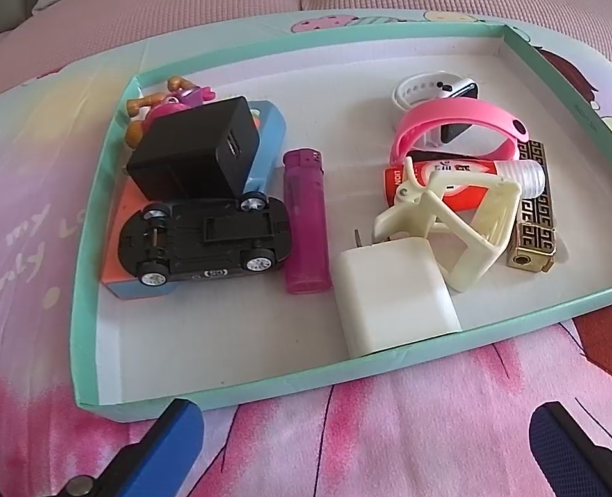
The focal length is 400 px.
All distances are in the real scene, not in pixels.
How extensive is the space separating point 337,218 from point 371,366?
8.3cm

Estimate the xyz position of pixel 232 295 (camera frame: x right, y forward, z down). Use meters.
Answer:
(-0.033, 0.175, 0.021)

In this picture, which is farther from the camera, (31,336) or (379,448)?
(31,336)

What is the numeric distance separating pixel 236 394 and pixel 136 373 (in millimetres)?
61

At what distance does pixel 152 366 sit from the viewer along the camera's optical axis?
0.161 m

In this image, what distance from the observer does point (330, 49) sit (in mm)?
262

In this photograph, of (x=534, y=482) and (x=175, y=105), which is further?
(x=175, y=105)

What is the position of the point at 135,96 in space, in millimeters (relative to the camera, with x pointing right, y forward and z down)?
(-125, 250, -110)

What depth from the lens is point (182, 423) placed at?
0.096 metres

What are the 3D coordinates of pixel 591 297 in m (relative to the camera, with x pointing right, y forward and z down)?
(0.110, 0.123, 0.017)

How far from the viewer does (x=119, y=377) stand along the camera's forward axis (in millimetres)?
159

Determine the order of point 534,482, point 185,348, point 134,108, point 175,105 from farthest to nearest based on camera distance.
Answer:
point 134,108 → point 175,105 → point 185,348 → point 534,482

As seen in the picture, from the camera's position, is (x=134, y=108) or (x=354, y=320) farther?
(x=134, y=108)

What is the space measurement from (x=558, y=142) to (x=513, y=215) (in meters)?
0.138

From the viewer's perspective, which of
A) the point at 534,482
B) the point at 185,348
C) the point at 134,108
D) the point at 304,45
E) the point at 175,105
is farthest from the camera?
the point at 304,45

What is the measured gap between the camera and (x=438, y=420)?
0.133 m

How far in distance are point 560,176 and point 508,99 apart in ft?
0.254

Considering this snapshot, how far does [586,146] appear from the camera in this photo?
0.648ft

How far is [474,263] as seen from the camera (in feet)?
0.430

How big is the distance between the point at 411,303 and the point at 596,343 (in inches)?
3.75

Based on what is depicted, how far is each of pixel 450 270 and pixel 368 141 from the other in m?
0.098

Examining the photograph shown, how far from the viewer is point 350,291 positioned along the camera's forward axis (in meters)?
0.140

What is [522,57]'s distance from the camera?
0.793ft
